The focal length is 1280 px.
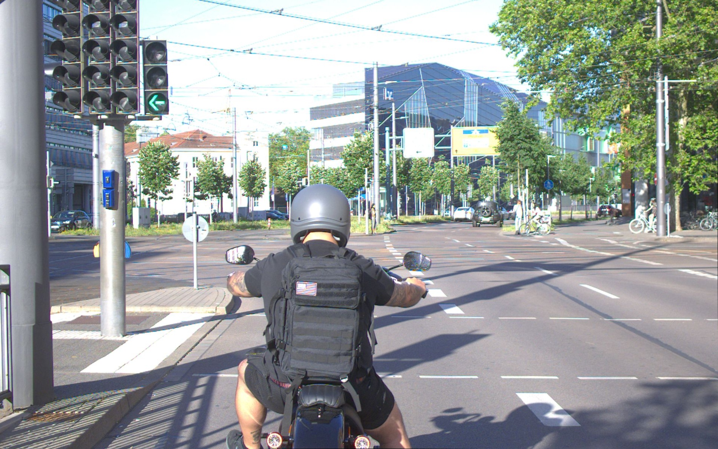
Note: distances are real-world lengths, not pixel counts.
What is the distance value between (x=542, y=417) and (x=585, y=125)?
6042 cm

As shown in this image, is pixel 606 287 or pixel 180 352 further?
pixel 606 287

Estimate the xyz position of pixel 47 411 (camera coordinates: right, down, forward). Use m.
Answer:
(-2.09, 1.28, 8.65)

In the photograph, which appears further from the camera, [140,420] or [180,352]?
[180,352]

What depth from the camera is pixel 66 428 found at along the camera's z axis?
798 centimetres

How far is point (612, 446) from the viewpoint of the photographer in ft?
27.0

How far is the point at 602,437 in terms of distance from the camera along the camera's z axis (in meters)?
8.51

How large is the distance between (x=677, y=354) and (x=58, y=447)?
7.71m

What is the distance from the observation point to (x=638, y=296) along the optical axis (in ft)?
69.4

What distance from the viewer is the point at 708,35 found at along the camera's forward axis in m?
62.0

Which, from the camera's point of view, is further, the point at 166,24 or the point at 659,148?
the point at 659,148

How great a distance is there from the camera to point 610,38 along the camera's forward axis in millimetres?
61569

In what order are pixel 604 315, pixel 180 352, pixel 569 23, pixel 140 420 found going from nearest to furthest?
pixel 140 420 < pixel 180 352 < pixel 604 315 < pixel 569 23

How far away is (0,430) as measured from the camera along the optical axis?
25.8 feet

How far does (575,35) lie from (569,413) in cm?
5830

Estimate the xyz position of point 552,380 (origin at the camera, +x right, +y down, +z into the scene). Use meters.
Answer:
(1.71, 1.39, 11.16)

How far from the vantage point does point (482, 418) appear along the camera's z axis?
920 cm

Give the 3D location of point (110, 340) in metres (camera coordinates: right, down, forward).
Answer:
(-2.63, 1.28, 13.68)

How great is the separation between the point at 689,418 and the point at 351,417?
4990mm

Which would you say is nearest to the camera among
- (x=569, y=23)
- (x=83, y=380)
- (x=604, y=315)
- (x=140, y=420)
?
(x=140, y=420)

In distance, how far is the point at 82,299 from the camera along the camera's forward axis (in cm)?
1961

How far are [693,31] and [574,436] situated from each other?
177ft

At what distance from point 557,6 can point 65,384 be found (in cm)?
5743
